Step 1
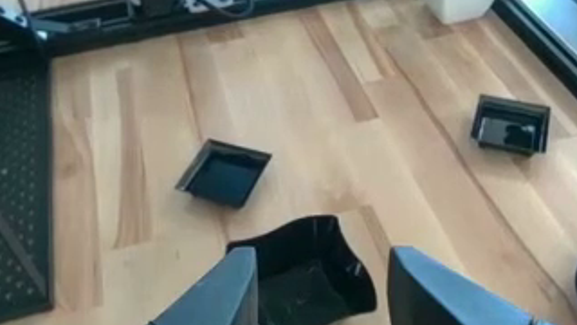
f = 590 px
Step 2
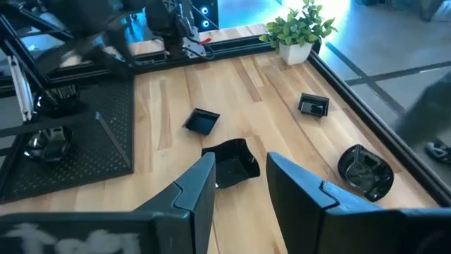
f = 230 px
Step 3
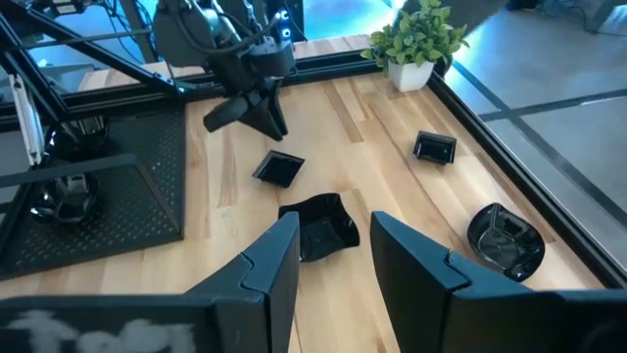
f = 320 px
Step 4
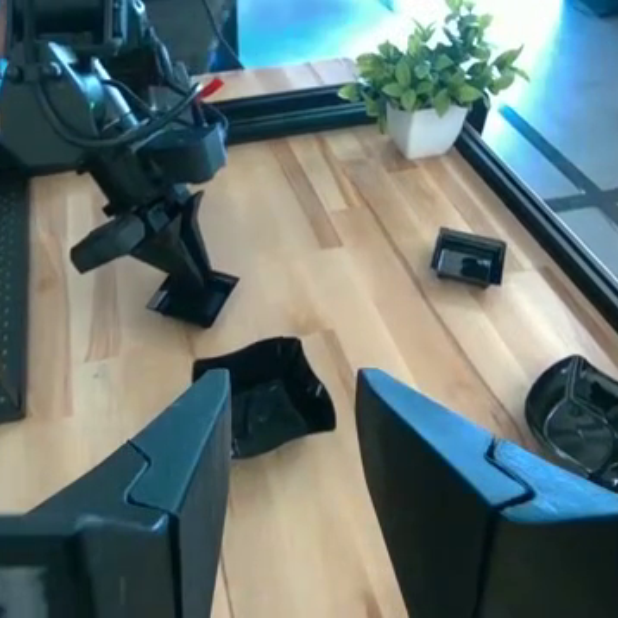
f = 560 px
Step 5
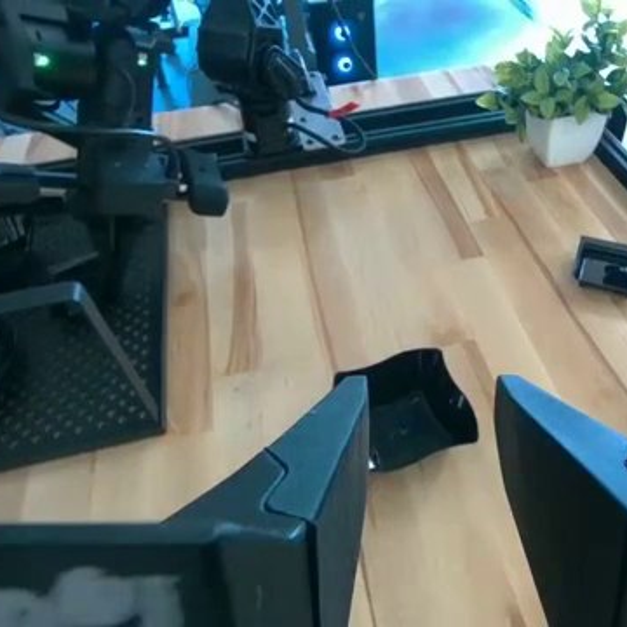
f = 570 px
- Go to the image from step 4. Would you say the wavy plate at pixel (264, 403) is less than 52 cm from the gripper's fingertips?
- Yes.
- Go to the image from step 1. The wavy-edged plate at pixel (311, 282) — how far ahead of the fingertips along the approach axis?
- 27.9 cm.
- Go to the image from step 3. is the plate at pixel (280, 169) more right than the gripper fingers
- No.
